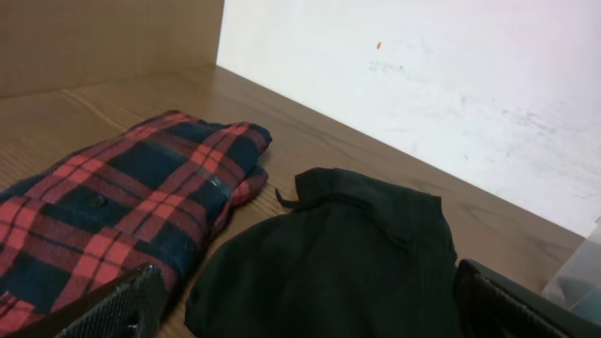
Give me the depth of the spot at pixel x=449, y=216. 46.1 centimeters
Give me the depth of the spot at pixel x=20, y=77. 40.5 centimeters
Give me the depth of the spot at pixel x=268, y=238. 27.8 centimeters
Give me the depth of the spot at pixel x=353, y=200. 33.4 centimeters
